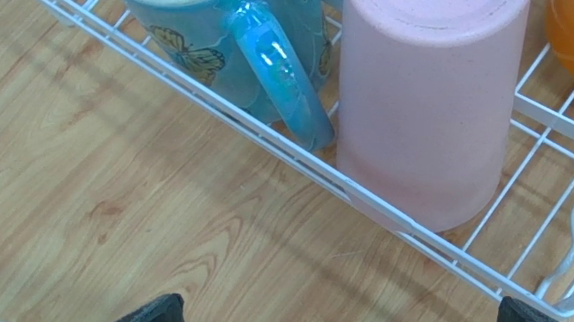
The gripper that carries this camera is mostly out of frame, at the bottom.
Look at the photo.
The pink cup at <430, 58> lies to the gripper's right.
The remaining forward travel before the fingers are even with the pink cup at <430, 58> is 8 cm.
